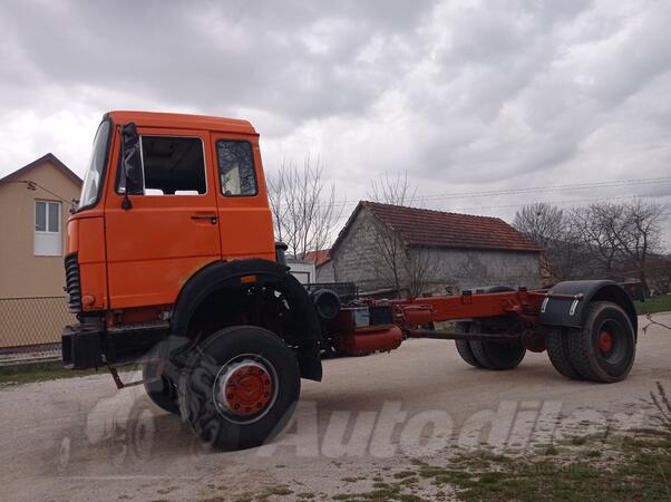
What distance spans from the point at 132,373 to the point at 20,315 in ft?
38.3

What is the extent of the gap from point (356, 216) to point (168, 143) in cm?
2267

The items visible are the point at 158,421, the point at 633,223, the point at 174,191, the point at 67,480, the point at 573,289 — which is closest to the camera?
the point at 67,480

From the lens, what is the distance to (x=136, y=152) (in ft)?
18.9

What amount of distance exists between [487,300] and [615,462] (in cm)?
403

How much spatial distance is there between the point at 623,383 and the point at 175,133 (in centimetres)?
668

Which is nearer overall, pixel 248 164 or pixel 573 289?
pixel 248 164

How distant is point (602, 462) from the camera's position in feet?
16.2

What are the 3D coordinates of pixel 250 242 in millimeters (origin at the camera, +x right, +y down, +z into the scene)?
(-856, -84, 6312)

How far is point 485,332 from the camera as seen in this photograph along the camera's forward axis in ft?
31.6

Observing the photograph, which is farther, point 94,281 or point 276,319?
point 276,319

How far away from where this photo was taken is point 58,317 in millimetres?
18500

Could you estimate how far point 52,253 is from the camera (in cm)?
2177

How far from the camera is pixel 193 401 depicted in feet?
19.0

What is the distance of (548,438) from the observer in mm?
5750

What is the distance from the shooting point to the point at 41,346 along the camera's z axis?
18.0 meters

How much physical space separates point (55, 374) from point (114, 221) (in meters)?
9.44

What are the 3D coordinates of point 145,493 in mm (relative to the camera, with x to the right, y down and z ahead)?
(-1432, 1826, 4738)

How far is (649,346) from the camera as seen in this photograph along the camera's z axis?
42.0ft

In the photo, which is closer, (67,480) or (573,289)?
(67,480)

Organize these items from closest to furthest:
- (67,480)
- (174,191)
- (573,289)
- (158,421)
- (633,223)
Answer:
(67,480)
(174,191)
(158,421)
(573,289)
(633,223)

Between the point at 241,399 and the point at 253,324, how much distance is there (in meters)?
1.08

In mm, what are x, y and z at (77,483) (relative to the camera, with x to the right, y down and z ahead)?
(-2098, 1889, 5113)
